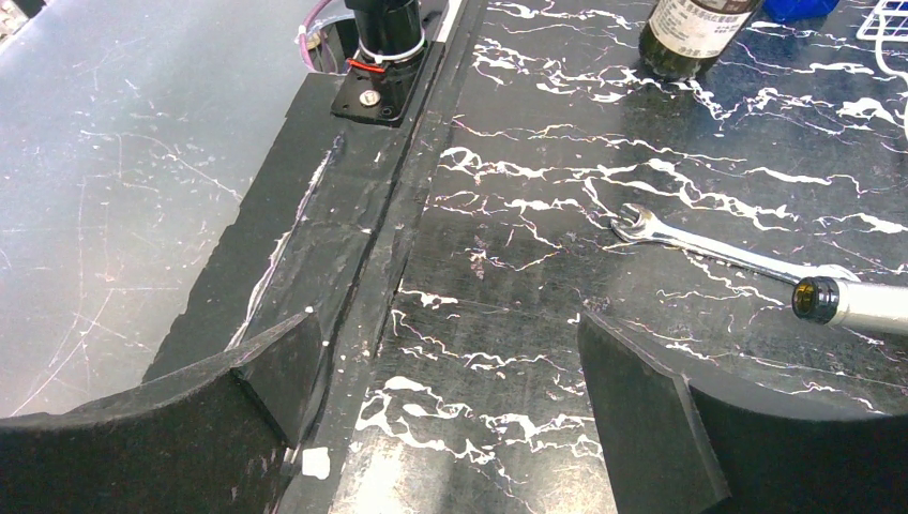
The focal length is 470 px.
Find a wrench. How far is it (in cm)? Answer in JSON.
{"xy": [638, 229], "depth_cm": 35.3}
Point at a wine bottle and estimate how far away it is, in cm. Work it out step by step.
Position in the image: (830, 300)
Edges: (848, 326), (854, 281)
Span in the image = sqrt((854 - 848)**2 + (326 - 281)**2) = 45 px
Actual span ~ 2.6 cm
Distance = focal length * actual span / span in the image = 470 * 2.6 / 45 = 27.2 cm
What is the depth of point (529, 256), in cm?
35.1
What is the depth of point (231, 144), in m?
0.427
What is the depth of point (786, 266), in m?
0.331
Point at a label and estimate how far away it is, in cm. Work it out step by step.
Position in the image: (695, 31)
Edges: (650, 20), (732, 37)
Span in the image = sqrt((732 - 650)**2 + (37 - 20)**2) = 84 px
Actual span ~ 6.7 cm
Distance = focal length * actual span / span in the image = 470 * 6.7 / 84 = 37.5 cm
